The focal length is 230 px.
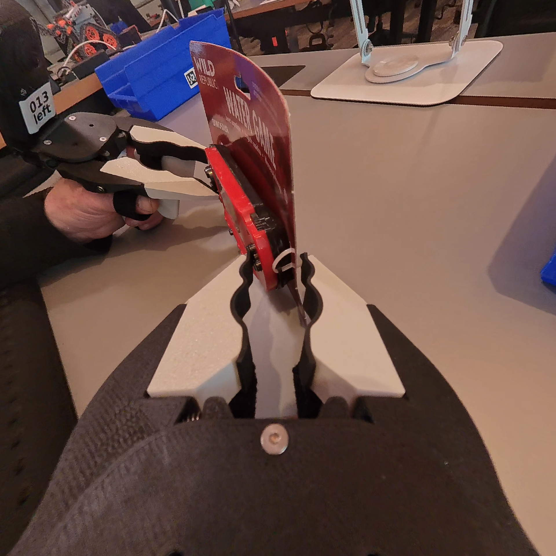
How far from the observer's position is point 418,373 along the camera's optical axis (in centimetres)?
6.7

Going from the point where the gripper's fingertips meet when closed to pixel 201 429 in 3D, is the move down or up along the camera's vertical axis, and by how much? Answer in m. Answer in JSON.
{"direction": "down", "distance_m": 0.048}

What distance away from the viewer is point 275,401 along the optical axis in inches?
6.34

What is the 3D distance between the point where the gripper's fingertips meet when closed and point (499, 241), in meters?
0.17

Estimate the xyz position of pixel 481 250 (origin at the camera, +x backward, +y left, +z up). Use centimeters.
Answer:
(-17.6, -15.4, 2.1)

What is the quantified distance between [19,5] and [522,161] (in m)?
0.40

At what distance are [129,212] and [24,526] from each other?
0.780 feet

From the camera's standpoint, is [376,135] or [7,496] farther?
[376,135]

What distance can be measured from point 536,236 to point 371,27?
9.263ft

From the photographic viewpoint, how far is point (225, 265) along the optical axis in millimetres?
244

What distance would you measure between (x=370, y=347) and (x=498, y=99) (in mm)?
365

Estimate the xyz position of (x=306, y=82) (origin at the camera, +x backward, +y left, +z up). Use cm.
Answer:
(-43.8, -5.4, 36.7)

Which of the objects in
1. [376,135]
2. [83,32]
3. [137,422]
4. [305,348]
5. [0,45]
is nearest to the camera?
[137,422]

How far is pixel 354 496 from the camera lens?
0.138ft

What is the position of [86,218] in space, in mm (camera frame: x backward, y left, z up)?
(-260, 214, 67)

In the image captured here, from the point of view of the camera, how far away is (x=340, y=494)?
0.138 ft

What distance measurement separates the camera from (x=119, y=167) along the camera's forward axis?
0.698 ft

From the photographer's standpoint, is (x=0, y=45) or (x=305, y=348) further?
(x=0, y=45)

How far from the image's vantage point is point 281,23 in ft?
5.62

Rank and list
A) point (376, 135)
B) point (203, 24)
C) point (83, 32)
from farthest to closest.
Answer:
point (83, 32)
point (203, 24)
point (376, 135)

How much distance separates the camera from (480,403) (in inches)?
5.14

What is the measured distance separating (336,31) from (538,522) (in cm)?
425.8

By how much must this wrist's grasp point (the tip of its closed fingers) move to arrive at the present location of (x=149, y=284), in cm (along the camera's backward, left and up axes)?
(-10.8, 14.4, -2.2)

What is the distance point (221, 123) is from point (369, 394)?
204 mm

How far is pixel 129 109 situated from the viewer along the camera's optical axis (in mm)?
582

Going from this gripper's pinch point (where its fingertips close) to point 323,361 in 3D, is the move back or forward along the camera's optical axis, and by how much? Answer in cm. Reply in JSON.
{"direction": "back", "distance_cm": 8.2}

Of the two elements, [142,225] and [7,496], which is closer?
[7,496]
